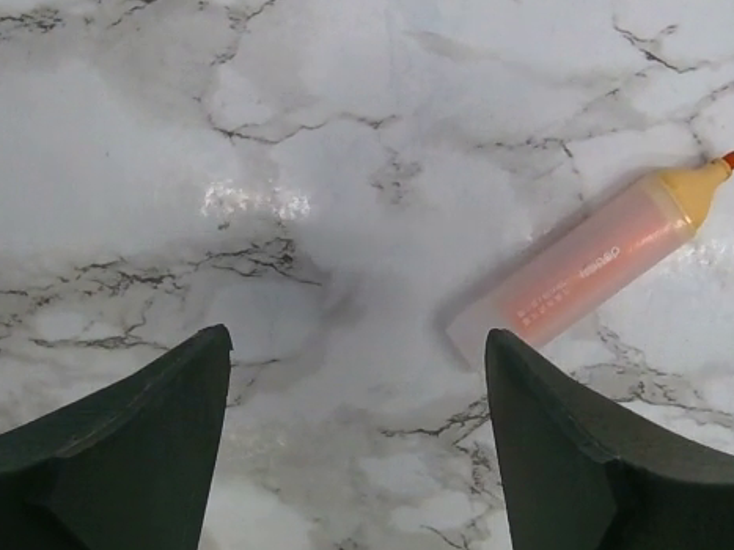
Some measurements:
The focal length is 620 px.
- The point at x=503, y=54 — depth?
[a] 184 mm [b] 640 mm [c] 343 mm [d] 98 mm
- a
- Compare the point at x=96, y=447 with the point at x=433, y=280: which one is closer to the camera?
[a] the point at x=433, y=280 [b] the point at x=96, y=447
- b
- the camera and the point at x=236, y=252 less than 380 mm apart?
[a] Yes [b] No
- a
